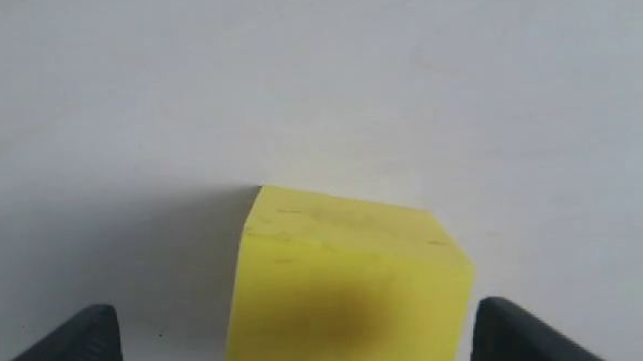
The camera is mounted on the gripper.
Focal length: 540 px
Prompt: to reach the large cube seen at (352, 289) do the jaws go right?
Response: yes

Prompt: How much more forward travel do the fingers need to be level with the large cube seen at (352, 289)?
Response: Close to 21 millimetres.

